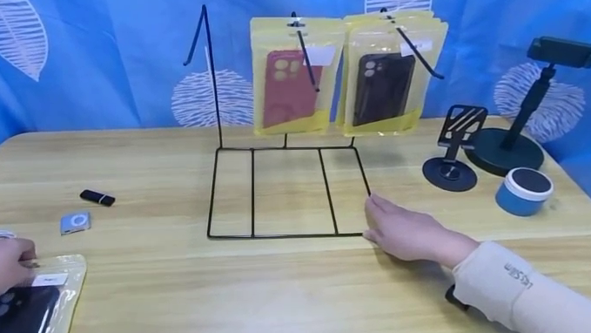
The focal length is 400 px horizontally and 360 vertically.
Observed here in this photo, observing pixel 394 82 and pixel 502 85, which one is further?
pixel 502 85

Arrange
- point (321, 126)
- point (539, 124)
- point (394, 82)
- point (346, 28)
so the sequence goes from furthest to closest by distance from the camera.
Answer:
point (539, 124), point (321, 126), point (394, 82), point (346, 28)

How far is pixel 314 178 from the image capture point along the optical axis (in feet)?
2.27

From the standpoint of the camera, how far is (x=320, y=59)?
0.54 m

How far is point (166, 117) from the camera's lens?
30.02 inches

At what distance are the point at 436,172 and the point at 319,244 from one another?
0.875 feet

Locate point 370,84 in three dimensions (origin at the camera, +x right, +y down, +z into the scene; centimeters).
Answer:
(10.5, -12.9, 57.1)

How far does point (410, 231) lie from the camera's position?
51.4cm

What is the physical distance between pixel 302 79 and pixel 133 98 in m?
0.35

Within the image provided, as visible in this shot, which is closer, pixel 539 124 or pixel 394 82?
pixel 394 82

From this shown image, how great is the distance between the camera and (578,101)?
0.71 metres

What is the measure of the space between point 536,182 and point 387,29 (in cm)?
35.4

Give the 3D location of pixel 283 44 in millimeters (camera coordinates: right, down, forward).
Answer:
(-15, -173, 505)

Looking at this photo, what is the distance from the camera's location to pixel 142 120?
2.505ft

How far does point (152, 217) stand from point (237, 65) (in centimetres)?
32.9

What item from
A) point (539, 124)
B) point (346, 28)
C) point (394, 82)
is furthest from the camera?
point (539, 124)

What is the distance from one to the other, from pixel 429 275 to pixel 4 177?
0.69 metres

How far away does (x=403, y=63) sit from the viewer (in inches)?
21.46

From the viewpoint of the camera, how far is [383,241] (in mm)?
546

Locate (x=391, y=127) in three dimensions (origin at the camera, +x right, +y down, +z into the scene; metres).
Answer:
(0.150, -0.069, 0.641)

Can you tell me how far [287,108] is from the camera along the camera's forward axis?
0.59 metres

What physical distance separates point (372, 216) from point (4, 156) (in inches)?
25.48
